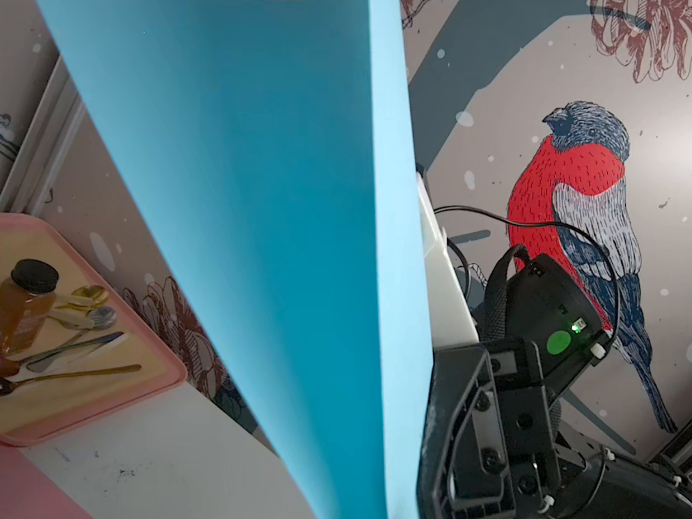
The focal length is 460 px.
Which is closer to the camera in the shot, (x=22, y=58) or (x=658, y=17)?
(x=658, y=17)

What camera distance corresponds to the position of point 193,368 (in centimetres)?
79.7

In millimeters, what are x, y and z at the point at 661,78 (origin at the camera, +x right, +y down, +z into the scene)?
(402, -214, 564)

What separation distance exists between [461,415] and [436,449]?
2.8 cm

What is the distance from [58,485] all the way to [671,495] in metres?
0.569

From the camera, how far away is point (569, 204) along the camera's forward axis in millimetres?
612

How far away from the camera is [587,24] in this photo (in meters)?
0.580

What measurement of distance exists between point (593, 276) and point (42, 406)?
0.709m

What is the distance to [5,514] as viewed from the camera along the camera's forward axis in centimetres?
44.6

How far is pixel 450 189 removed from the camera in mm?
652

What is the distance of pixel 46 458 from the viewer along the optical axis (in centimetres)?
51.2

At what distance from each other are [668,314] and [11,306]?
2.701 ft

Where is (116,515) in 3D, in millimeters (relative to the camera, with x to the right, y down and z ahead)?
(-243, 258, 501)

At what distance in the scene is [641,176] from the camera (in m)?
0.583

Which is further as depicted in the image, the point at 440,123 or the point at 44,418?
the point at 440,123

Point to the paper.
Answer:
(250, 180)

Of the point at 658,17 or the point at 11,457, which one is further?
the point at 658,17

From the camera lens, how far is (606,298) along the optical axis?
61.3cm
